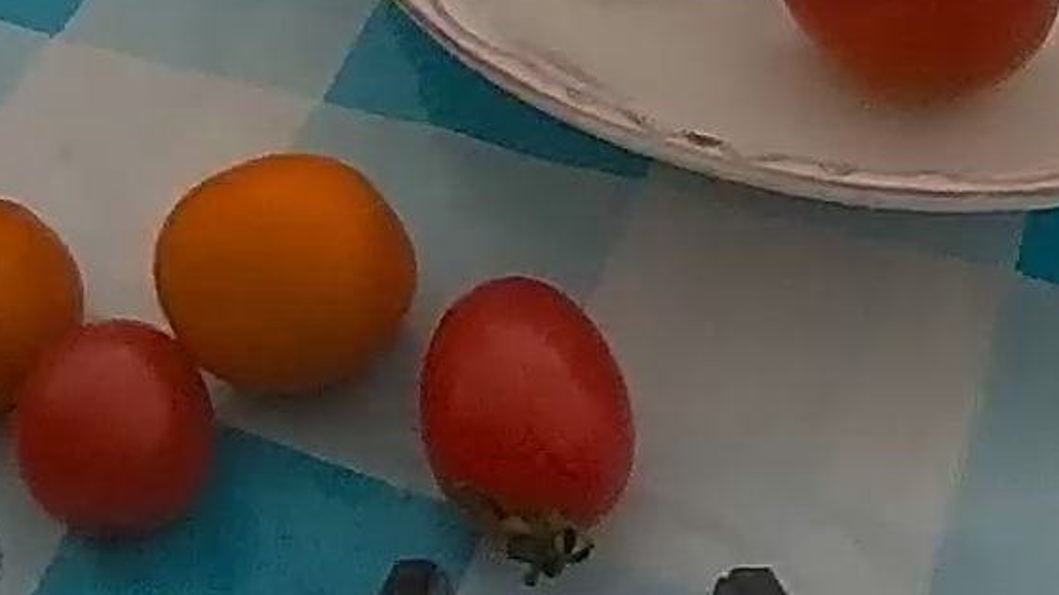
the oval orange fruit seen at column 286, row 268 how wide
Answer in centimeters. 3.3
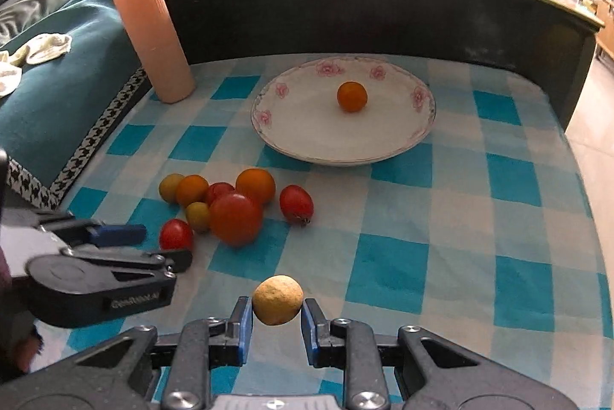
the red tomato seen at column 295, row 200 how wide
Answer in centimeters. 2.6
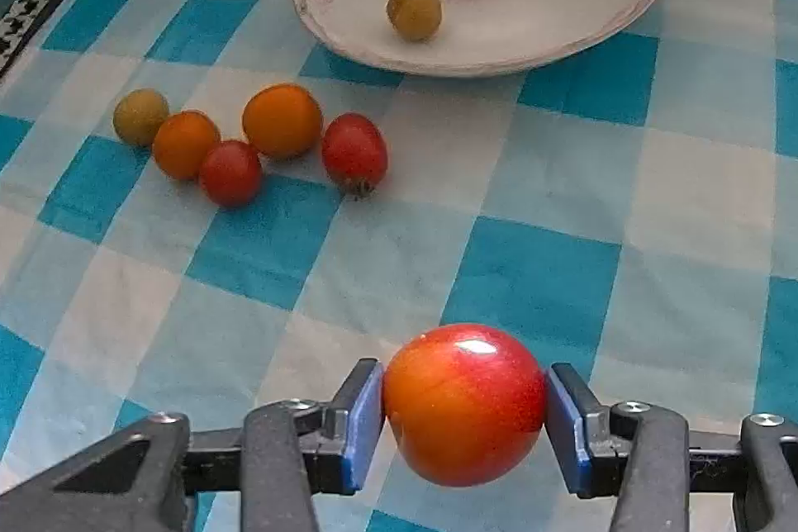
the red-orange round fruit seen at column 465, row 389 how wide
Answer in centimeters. 3.5
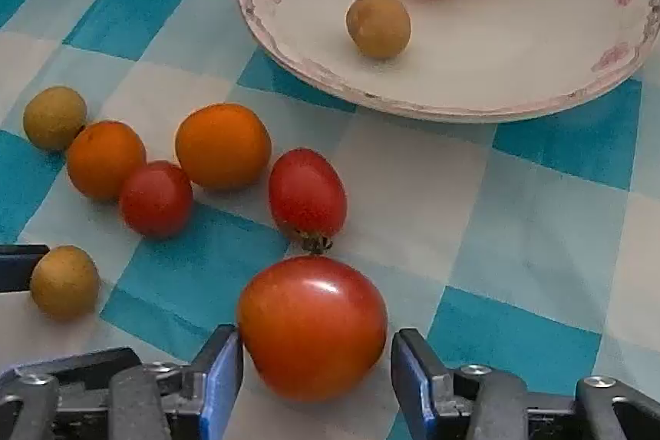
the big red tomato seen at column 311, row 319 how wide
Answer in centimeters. 3.5
